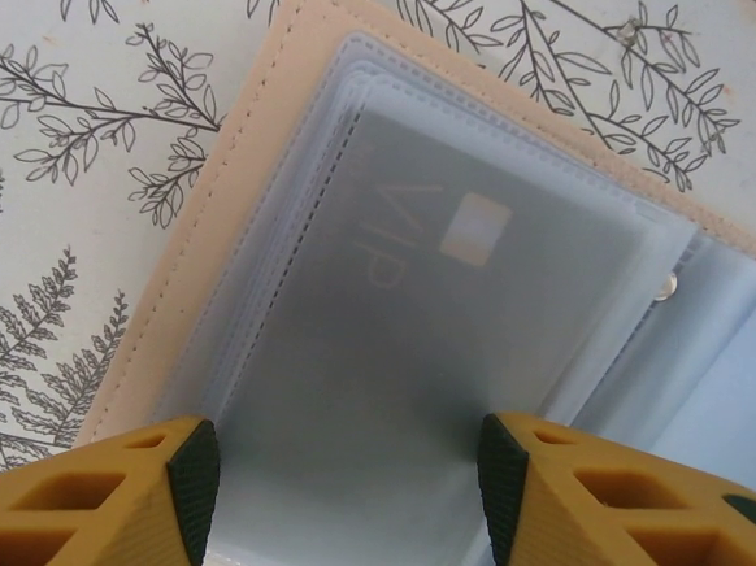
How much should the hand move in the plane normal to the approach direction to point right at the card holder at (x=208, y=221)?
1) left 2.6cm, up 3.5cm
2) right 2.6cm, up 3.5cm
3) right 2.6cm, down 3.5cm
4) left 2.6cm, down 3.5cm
1
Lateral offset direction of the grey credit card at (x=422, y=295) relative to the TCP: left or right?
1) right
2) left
1
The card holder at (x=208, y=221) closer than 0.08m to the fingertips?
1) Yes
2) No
1
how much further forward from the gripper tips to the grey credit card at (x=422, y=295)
1.0cm
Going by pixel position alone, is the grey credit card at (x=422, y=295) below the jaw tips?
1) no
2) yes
1
